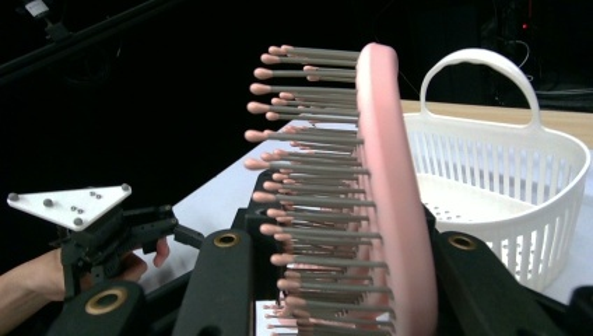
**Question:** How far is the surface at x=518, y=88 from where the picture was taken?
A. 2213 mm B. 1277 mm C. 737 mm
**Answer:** B

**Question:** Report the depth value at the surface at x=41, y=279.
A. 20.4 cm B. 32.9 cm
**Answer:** B

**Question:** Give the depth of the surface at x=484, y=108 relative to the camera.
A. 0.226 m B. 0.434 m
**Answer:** B

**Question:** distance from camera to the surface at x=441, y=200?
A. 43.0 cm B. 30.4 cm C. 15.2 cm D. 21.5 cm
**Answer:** B

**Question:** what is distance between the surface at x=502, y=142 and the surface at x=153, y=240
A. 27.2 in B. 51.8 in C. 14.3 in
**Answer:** C

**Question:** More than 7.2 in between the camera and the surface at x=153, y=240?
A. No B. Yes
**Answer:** B

